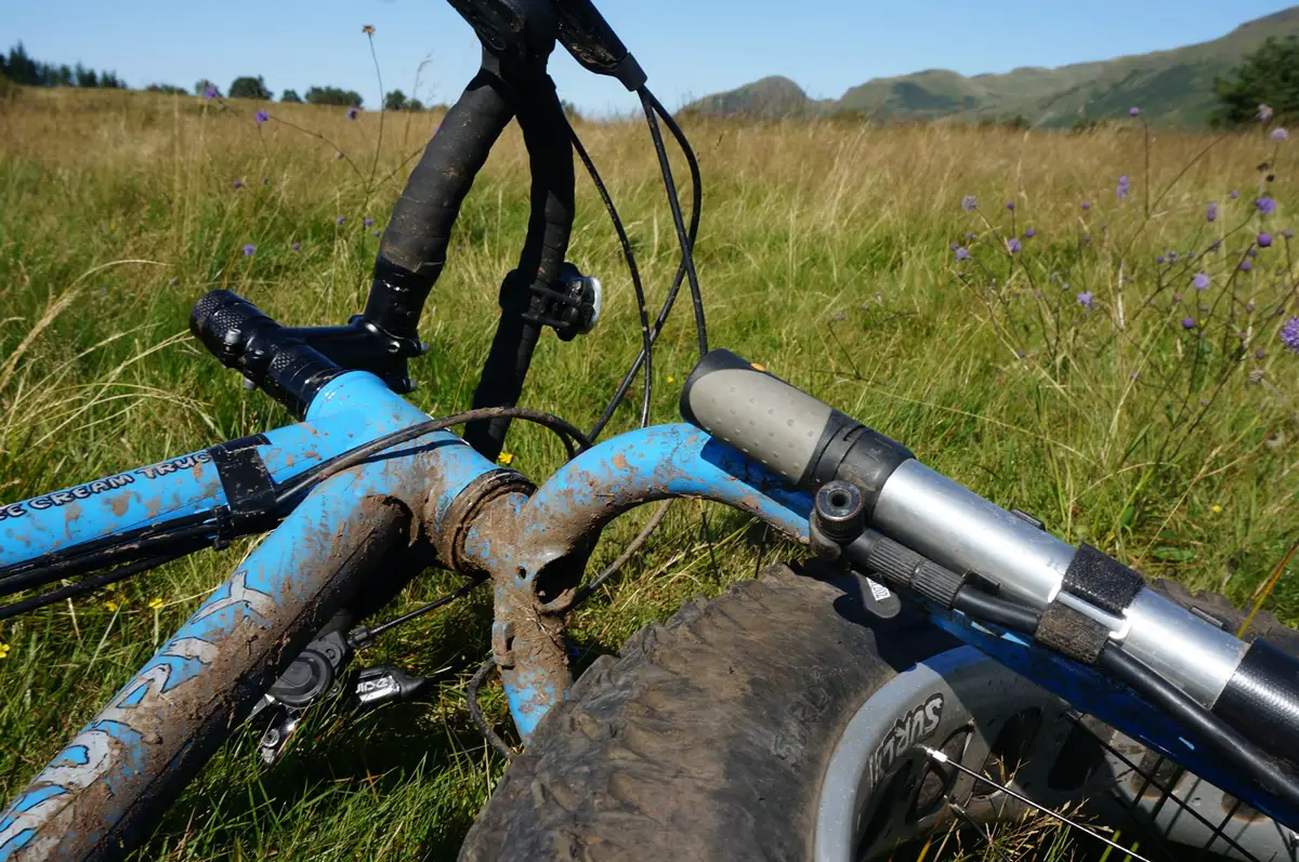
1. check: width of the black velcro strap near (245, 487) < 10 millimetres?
nope
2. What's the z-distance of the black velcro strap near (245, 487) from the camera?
646 millimetres
